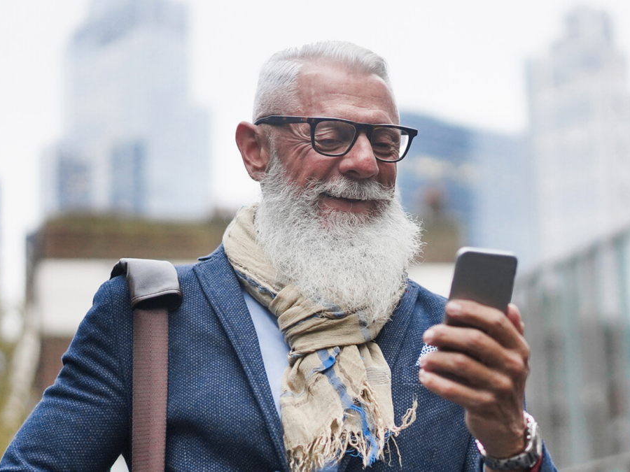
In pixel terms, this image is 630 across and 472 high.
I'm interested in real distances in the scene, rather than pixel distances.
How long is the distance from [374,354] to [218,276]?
17.7 inches

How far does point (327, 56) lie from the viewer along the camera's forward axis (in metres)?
2.34

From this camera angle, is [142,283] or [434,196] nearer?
[142,283]

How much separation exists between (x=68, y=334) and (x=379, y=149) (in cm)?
2351

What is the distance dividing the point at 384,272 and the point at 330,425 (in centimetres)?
52

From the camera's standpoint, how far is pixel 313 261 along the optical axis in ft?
7.50

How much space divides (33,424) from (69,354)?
177 millimetres

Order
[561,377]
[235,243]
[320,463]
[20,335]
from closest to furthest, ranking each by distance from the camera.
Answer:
[320,463]
[235,243]
[561,377]
[20,335]

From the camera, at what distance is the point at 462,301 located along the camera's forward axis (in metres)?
1.62

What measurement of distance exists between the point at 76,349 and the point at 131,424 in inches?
8.6

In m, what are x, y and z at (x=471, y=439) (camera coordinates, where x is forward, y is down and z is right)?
(2.13, 0.50, 0.38)

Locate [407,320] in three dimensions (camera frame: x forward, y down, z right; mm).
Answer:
(2252, 220, 239)

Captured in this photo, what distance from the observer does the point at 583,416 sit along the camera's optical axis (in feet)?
46.4

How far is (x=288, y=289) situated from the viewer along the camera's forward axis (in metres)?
2.18

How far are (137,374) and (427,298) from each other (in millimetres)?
828

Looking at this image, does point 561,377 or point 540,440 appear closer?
point 540,440

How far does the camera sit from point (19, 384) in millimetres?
19260

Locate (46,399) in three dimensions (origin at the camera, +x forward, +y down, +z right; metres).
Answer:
(2.01, 0.38, -0.62)

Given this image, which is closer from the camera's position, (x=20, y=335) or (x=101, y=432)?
(x=101, y=432)

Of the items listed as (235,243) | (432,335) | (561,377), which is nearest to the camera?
(432,335)

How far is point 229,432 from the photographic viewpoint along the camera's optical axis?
1967 millimetres

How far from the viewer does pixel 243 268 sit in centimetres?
227

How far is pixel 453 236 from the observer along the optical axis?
26628mm
